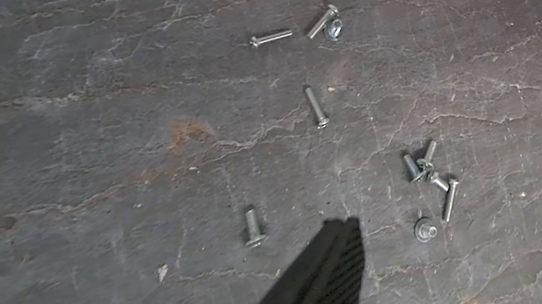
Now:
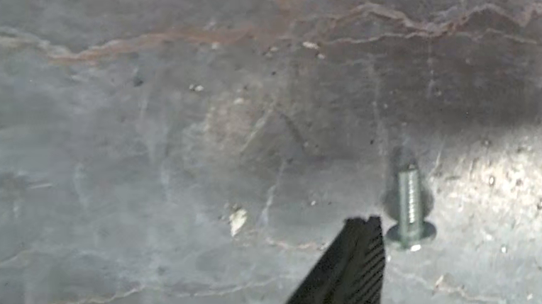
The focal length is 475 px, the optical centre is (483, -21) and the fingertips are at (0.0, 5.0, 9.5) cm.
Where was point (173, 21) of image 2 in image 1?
[125, 176]
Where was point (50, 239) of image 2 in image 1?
out of view
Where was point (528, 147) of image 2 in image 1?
[307, 185]
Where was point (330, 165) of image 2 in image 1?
[209, 225]
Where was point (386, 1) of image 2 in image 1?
[227, 138]
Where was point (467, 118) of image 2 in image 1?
[274, 180]
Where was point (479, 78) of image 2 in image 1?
[277, 159]
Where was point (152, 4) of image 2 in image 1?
[115, 171]
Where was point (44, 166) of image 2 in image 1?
[55, 273]
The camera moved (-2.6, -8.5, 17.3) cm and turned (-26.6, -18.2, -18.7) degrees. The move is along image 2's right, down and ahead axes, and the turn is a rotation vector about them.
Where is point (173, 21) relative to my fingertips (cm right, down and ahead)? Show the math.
In image 1: (125, 176)
Lens distortion: small, but non-square pixels can throw off triangulation
Estimated depth ≈ 9.9 cm
Right of the camera = (x − centre x) × depth ÷ focal length = (173 − 483) × 9.9 ÷ 475 = -6.5 cm
Down from the camera = (y − centre y) × depth ÷ focal length = (21 − (-21)) × 9.9 ÷ 475 = 0.9 cm
Offset = (right, down, depth) − fingertips = (-6.5, 0.9, 9.9) − (0.0, 5.0, 9.5) = (-6.5, -4.1, 0.4) cm
Would the fingertips close on that exact spot? no
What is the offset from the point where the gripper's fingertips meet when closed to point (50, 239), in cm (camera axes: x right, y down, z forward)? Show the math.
In image 1: out of view, so can't triangulate
Estimated depth ≈ 10.3 cm
Right of the camera ≈ -9.5 cm
Down from the camera ≈ 5.3 cm
Offset = (right, down, depth) − fingertips = (-9.5, 5.3, 10.3) − (0.0, 5.0, 9.5) = (-9.5, 0.3, 0.8) cm
Would the fingertips close on that exact spot? no
